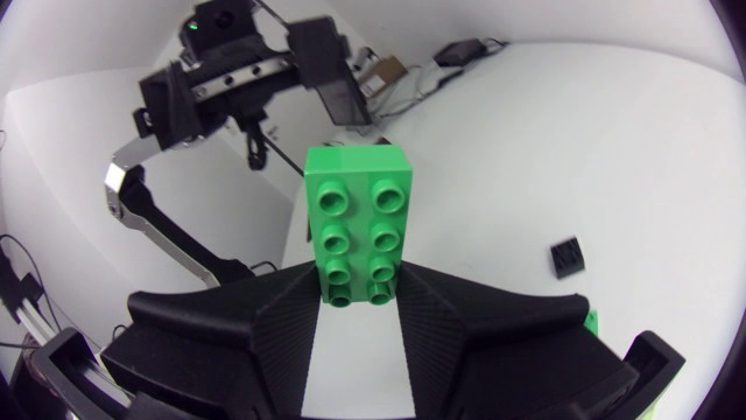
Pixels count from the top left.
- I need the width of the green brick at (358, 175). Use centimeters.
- Roughly 3 cm
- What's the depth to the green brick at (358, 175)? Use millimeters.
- Roughly 74 mm
